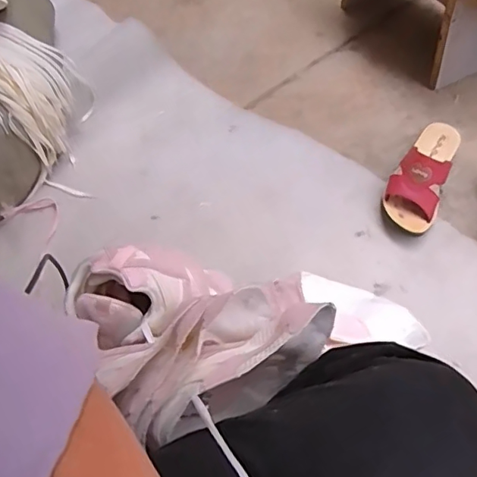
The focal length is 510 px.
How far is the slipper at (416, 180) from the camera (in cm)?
86.1
